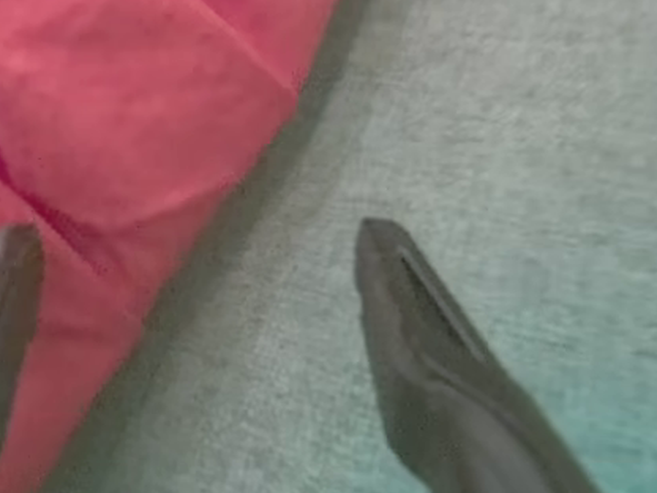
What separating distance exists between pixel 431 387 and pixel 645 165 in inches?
2.43

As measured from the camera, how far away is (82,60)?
10.1 centimetres

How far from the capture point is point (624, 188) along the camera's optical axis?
0.405 ft

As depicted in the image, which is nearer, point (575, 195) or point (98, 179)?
point (98, 179)

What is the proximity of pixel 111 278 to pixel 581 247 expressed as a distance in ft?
0.223

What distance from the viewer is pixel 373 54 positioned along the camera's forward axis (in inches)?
5.66

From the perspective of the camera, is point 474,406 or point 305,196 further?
point 305,196

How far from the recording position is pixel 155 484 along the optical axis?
11.7 centimetres

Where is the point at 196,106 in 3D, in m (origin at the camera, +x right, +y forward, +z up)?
(-0.019, 0.112, 0.021)

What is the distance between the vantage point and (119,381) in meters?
0.124

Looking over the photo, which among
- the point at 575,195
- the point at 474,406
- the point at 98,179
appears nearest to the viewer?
the point at 474,406

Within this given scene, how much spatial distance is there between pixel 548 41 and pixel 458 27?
1.5 centimetres

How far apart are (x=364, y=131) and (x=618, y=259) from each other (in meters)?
0.044

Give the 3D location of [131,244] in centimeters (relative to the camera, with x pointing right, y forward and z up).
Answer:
(-2.8, 10.8, 0.0)

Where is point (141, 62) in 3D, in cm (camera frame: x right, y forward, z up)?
(-2.6, 10.7, 2.6)

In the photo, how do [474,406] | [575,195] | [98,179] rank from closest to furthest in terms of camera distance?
[474,406] < [98,179] < [575,195]

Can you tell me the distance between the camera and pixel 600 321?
11.5cm

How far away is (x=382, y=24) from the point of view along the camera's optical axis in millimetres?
146

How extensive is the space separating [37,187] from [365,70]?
0.066 meters

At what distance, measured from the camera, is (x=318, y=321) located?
0.403ft

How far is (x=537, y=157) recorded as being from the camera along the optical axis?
0.128 metres

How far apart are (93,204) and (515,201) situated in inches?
2.52
